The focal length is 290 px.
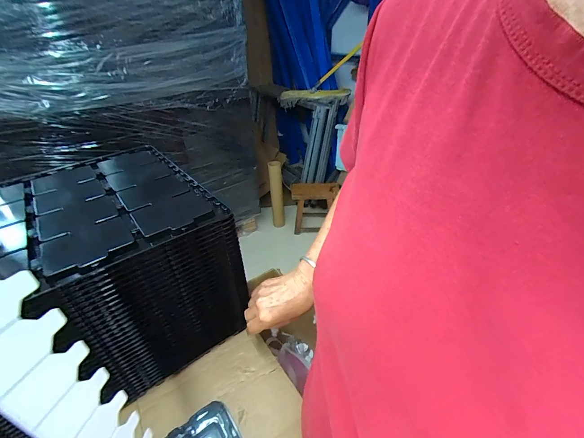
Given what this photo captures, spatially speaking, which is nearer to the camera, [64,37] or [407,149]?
[407,149]

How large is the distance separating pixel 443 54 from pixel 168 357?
0.474 meters

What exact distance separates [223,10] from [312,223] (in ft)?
4.053

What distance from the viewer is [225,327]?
0.478 meters

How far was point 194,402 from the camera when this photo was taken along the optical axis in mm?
423

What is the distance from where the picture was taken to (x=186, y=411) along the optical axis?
16.21 inches

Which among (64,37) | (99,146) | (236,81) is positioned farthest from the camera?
(236,81)

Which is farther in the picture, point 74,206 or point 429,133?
point 74,206

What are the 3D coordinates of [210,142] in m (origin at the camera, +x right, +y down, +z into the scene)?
(-0.417, -0.394, 1.496)

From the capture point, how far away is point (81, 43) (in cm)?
103.9

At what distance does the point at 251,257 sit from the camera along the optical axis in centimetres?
192.6

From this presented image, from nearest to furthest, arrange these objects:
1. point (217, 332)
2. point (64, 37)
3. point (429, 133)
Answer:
point (429, 133) < point (217, 332) < point (64, 37)

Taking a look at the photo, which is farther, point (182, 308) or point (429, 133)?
point (182, 308)

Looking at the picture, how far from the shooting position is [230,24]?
1230 mm

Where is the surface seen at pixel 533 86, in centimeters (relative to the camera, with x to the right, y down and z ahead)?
(9.6, -5.3, 11.6)

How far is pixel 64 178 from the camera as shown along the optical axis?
1.669 ft

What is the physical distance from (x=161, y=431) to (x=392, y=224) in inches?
16.74

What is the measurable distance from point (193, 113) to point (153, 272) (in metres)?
1.182

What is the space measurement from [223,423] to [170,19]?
134.8cm

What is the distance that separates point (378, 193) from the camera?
0.180 m

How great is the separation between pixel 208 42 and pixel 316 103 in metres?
0.800

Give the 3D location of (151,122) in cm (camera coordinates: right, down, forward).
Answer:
(-61.8, -42.6, 128.9)

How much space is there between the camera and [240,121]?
158.3cm
